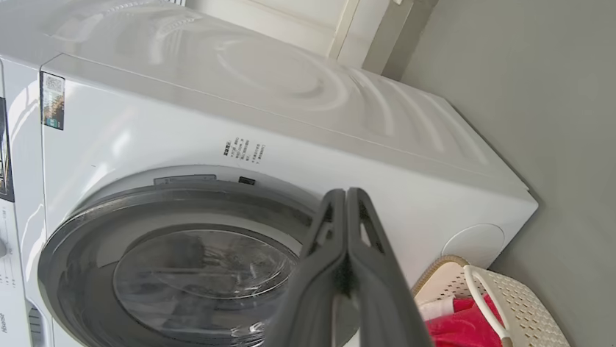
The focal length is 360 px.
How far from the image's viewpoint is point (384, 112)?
74.9 cm

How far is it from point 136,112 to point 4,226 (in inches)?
12.13

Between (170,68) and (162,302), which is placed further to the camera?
(162,302)

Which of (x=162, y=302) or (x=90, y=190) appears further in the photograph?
(x=162, y=302)

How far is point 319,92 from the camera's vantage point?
0.687m

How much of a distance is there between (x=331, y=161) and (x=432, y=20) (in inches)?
38.35

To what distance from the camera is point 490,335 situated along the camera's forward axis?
524mm

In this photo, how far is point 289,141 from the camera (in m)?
0.500

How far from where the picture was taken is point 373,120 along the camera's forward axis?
67.1 centimetres

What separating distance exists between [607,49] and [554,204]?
0.271m

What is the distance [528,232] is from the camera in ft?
2.036

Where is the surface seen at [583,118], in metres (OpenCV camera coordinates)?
(0.460, -0.092, 0.563)

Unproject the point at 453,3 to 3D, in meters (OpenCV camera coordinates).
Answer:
(0.462, -0.544, 1.110)

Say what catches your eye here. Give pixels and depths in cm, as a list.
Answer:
- white washing machine [277,118]: 53.8 cm
- cream basket [541,332]: 46.7 cm

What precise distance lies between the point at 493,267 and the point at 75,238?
2.311 ft

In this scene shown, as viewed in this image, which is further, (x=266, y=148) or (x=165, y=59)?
(x=165, y=59)

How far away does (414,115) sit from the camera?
0.804 meters

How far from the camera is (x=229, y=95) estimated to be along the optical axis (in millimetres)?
544
